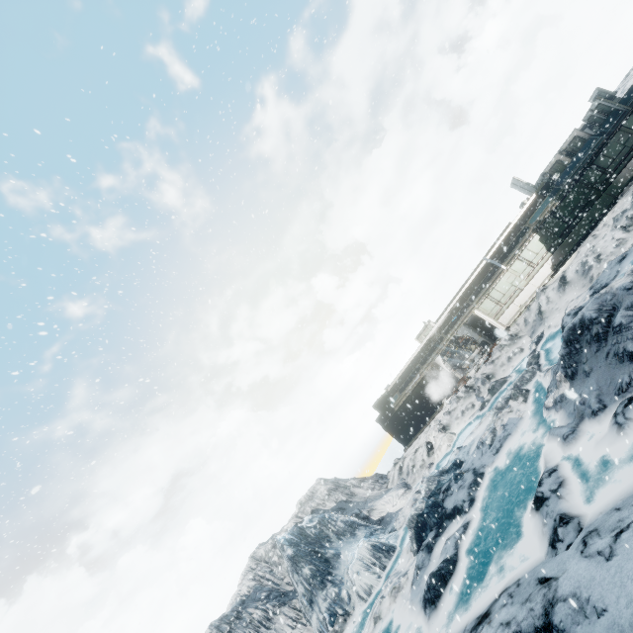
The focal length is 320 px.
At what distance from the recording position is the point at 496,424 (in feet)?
50.5

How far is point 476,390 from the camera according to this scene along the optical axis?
22.9 m

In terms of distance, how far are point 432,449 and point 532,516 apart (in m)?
15.1

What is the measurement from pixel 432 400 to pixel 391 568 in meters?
15.0

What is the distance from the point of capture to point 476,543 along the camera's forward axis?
1098 centimetres

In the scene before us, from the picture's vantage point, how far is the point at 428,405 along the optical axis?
1131 inches

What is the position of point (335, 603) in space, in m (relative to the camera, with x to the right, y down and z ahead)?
(1.05, 15.59, 17.17)

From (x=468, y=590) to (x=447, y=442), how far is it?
12677mm

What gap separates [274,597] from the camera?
20719mm

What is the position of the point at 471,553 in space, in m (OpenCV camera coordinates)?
(5.27, 8.06, 10.77)

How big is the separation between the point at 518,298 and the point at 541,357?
8.98 meters

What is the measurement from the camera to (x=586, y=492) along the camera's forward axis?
26.3 feet

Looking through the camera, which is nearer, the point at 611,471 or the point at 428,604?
the point at 611,471

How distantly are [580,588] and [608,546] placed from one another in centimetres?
94

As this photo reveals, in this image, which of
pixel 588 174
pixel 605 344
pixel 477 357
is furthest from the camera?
pixel 477 357

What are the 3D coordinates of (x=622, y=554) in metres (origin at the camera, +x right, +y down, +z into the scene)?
(5.31, 4.13, 5.49)

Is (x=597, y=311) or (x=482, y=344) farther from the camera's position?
(x=482, y=344)

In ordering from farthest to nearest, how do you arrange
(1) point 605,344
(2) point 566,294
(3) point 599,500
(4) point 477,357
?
(4) point 477,357
(2) point 566,294
(1) point 605,344
(3) point 599,500

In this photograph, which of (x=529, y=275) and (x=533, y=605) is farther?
(x=529, y=275)

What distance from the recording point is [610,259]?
17141 mm

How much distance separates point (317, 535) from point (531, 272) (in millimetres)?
24988

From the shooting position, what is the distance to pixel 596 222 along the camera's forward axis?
2192 cm

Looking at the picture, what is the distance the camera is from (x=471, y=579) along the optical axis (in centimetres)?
988
